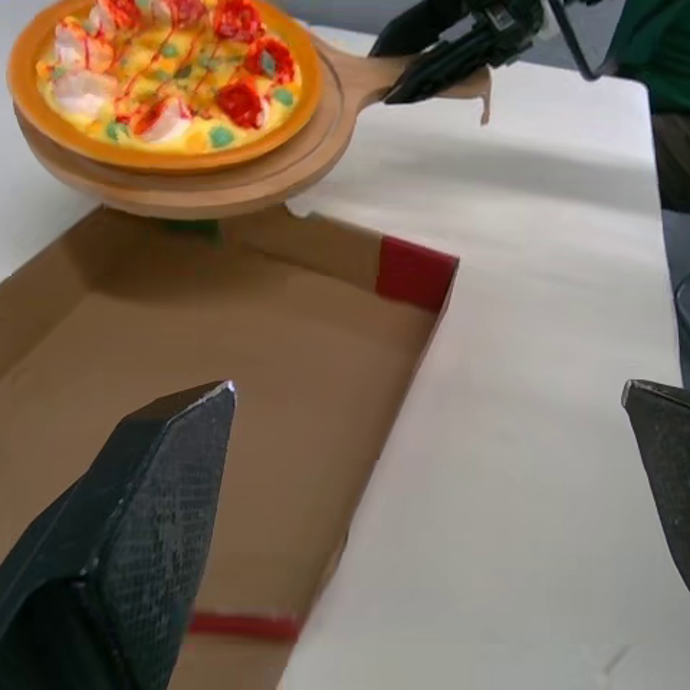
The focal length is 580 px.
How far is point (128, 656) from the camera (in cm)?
6.1
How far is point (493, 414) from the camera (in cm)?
30.6
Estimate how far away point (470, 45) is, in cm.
32.6
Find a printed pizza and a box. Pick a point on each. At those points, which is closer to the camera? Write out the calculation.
Printed pizza: pixel (151, 75), depth ≈ 30.0 cm
Box: pixel (316, 312), depth ≈ 34.1 cm
Compare the depths: 30.0 < 34.1
Answer: printed pizza
